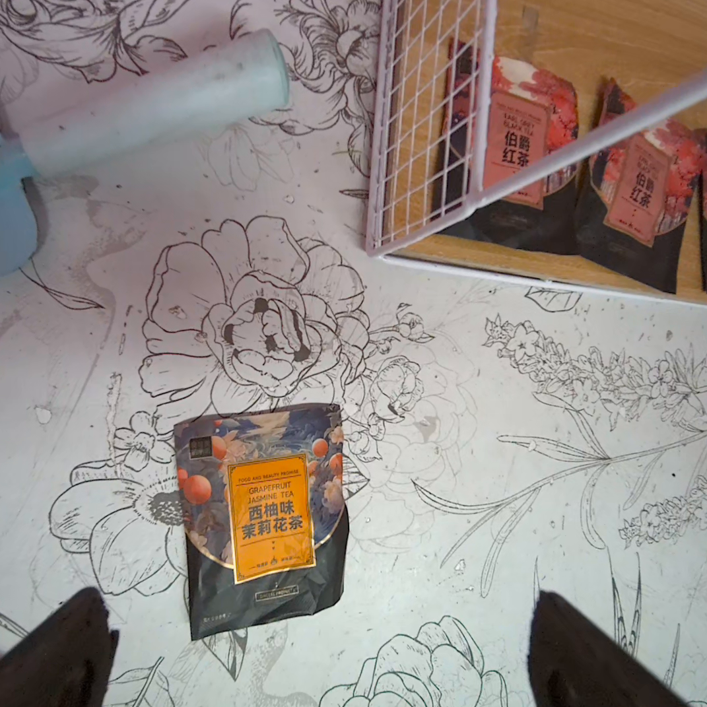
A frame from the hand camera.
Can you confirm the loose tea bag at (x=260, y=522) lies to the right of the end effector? Nope
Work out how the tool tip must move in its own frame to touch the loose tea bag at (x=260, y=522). Left: 2.8 centimetres, down: 6.1 centimetres and forward: 8.6 centimetres
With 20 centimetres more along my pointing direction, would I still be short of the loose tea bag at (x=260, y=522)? Nope
